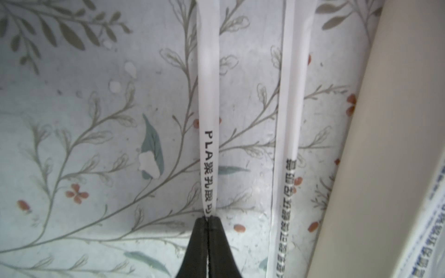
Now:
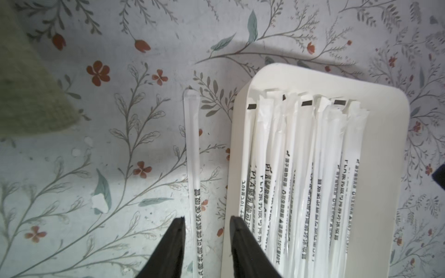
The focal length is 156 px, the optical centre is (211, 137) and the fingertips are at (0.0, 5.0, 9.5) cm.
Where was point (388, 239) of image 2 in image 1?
out of view
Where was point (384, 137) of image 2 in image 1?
out of view
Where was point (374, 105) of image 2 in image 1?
out of view
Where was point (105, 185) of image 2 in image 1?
[155, 140]
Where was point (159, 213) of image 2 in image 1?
[228, 188]
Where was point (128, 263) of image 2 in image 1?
[184, 245]
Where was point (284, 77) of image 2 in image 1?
out of view
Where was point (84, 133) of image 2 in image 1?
[124, 56]
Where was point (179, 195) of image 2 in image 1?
[260, 165]
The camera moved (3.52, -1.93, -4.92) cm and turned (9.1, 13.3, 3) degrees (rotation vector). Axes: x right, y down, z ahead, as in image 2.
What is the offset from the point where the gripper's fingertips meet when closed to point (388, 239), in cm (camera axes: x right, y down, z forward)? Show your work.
Match in image 1: out of view, so can't triangulate
Depth ≈ 16.2 cm
Right of the camera ≈ 18.5 cm
Down from the camera ≈ 9.9 cm
From the fingertips = (right, down, depth) - fingertips = (18.5, 9.9, 16.2) - (0.0, 5.0, 9.5) = (18.5, 4.9, 6.7) cm
Between the fingers? no
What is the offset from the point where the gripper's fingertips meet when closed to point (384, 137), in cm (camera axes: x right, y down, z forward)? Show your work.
Match in image 1: out of view, so can't triangulate
Depth ≈ 17.4 cm
Right of the camera = (x - centre x) × depth / focal length = (384 - 211) × 17.4 / 156 = 19.3 cm
Down from the camera = (y - centre y) × depth / focal length = (137 - 137) × 17.4 / 156 = 0.0 cm
From the fingertips = (right, down, depth) - fingertips = (19.3, 0.0, 17.4) - (0.0, 5.0, 9.5) = (19.3, -5.0, 7.9) cm
Between the fingers? no
